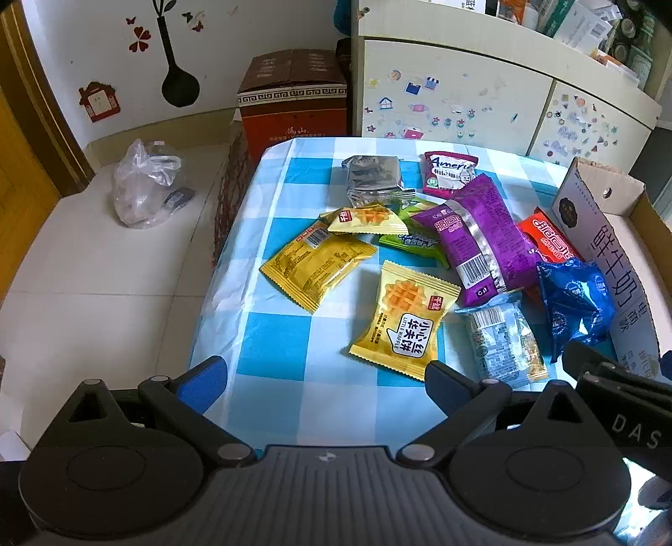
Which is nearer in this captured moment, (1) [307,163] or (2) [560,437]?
(2) [560,437]

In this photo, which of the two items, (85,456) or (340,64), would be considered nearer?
(85,456)

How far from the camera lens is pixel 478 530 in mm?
36

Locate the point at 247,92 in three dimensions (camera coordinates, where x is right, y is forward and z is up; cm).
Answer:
(-14.8, 48.4, 36.3)

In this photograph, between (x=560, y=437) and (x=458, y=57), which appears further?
(x=458, y=57)

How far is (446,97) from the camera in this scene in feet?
1.077

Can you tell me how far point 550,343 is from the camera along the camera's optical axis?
22.8 centimetres

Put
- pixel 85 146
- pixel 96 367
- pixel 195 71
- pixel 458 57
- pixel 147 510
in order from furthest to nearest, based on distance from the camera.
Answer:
pixel 85 146 > pixel 195 71 > pixel 96 367 > pixel 458 57 > pixel 147 510

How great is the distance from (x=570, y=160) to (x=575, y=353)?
1.451ft

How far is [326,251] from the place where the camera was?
0.889ft

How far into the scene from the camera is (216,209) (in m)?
0.727

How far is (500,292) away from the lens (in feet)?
0.796

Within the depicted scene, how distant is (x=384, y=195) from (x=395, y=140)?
14.7 centimetres

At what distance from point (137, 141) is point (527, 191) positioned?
0.764m

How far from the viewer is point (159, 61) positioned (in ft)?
2.064

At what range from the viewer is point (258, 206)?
0.330 metres

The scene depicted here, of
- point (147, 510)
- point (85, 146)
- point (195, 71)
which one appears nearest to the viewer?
point (147, 510)

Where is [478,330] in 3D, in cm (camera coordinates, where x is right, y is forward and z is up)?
(11.7, 22.0, -3.2)

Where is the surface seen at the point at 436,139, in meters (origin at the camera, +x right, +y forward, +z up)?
(0.155, 0.386, 0.211)

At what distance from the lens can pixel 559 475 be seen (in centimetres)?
4.2

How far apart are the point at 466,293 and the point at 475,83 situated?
0.281m

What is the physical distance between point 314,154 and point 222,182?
454mm

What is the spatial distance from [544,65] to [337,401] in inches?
18.25
